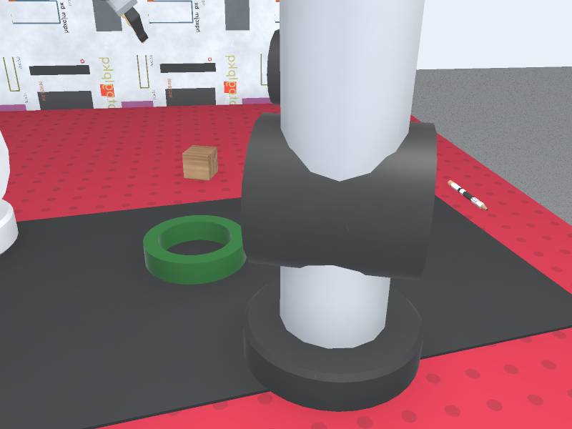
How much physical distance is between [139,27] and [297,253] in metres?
0.711

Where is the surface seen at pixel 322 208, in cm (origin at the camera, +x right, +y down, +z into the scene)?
(2.2, -0.4, 32.9)

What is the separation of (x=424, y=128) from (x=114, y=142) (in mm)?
700

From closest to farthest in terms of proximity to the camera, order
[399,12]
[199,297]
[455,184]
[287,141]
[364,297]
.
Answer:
1. [399,12]
2. [287,141]
3. [364,297]
4. [199,297]
5. [455,184]

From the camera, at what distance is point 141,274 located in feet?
1.767

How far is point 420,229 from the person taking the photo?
1.054ft

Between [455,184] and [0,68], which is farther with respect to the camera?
[0,68]

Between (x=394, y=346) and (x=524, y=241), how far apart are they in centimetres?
31.0

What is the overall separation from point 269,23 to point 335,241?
886 mm

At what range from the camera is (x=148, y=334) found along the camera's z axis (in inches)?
17.84

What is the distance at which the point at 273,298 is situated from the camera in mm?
443

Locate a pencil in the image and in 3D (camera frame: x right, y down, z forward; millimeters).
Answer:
[467, 195], at (247, -26, 723)

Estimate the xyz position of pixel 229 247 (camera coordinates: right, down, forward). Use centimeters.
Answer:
(-5.8, 3.3, 54.3)

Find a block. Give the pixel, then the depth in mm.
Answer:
(200, 162), 762 mm

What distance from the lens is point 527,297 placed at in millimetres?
511

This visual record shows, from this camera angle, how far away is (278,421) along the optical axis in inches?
14.70

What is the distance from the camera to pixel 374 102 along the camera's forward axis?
30.2 centimetres

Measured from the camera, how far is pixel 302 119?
318 millimetres

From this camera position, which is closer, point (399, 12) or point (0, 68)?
point (399, 12)
